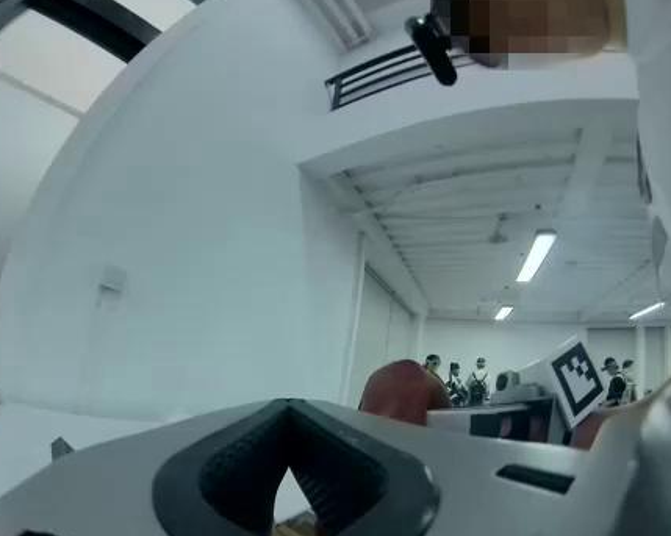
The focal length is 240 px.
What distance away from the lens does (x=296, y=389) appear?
1.48 meters

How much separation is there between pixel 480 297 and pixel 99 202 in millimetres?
5693

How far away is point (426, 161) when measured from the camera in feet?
5.91

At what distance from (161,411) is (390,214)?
2.62 metres

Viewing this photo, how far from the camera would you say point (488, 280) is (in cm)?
387.9

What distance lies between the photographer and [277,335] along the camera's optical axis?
53.00 inches

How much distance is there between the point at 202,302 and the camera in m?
0.92

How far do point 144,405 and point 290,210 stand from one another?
135.9cm

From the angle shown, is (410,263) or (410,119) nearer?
(410,119)

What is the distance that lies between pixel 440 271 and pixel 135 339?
4090 millimetres

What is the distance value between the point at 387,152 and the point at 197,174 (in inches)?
48.08

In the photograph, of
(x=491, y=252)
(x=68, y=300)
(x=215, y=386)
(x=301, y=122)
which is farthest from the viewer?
(x=491, y=252)

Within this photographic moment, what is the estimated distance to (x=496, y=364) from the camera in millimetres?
4918

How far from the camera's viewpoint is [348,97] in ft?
6.61

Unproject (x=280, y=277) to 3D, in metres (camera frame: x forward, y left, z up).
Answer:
(1.405, 0.330, -0.056)

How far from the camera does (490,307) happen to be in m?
5.14

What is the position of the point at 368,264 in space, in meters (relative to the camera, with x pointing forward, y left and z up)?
(3.237, -0.445, 0.044)

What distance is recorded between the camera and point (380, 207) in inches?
95.74

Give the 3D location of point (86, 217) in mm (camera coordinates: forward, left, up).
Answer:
(526, 831, 198)

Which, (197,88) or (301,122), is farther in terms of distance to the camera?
(301,122)

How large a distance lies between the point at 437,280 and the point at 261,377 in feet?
12.53

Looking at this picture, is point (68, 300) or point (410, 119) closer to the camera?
point (68, 300)

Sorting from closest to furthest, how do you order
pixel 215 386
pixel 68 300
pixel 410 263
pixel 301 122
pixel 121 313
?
pixel 68 300 < pixel 121 313 < pixel 215 386 < pixel 301 122 < pixel 410 263
